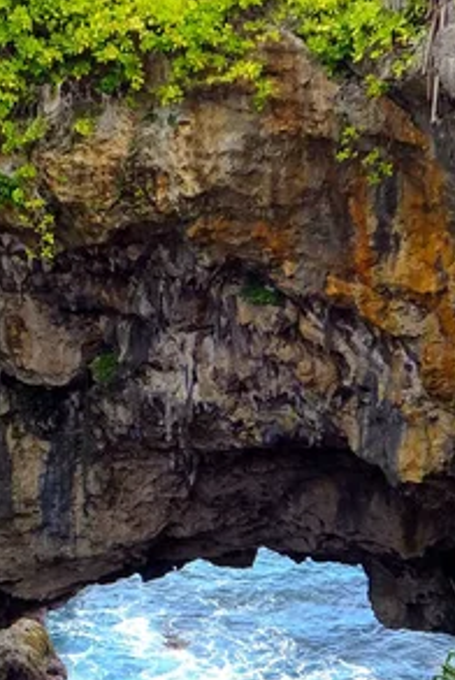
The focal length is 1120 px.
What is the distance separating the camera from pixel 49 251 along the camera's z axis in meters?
9.28

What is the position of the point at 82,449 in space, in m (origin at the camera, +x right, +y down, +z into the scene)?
(-1.37, 1.03, 10.47)

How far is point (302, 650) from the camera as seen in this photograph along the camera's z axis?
63.8ft

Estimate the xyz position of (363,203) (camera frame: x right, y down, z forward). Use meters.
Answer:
(1.10, -1.11, 9.12)

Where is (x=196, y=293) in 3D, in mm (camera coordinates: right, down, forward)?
(-278, -409, 9888)

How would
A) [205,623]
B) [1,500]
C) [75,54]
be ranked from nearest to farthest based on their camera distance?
1. [75,54]
2. [1,500]
3. [205,623]

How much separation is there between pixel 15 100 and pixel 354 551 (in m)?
5.86

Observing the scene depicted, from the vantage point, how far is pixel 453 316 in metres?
8.99

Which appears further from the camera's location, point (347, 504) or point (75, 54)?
point (347, 504)

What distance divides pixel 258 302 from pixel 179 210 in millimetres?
1137

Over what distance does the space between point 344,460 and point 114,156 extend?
3.79 metres

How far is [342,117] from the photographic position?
8805mm

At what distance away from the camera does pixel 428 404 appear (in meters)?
9.37

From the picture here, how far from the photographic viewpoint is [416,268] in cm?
900

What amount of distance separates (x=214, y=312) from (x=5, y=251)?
1892mm

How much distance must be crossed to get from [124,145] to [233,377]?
7.61ft

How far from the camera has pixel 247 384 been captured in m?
10.0

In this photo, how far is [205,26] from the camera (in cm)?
876

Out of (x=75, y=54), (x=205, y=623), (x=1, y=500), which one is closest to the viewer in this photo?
(x=75, y=54)

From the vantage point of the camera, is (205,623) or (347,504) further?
(205,623)

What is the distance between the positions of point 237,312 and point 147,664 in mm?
10671

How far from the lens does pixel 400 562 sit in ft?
38.5
